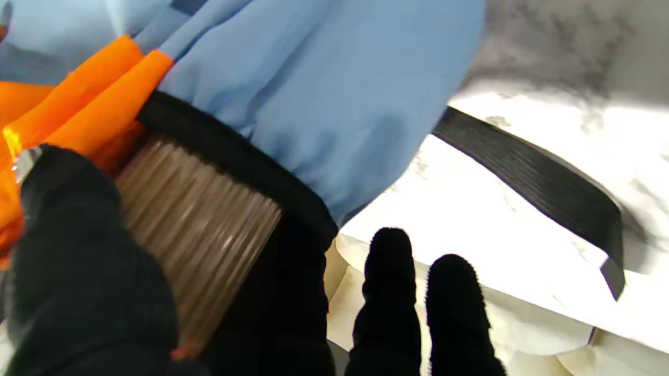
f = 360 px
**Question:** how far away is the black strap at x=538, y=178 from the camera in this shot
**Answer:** Approximately 208 mm

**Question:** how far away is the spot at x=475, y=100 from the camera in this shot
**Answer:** Approximately 195 mm

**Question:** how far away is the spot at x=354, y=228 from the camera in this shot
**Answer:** Approximately 498 mm

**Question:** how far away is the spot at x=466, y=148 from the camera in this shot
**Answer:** Approximately 222 mm

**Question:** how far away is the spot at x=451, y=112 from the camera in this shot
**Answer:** Approximately 211 mm

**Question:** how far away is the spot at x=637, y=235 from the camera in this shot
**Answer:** Approximately 225 mm

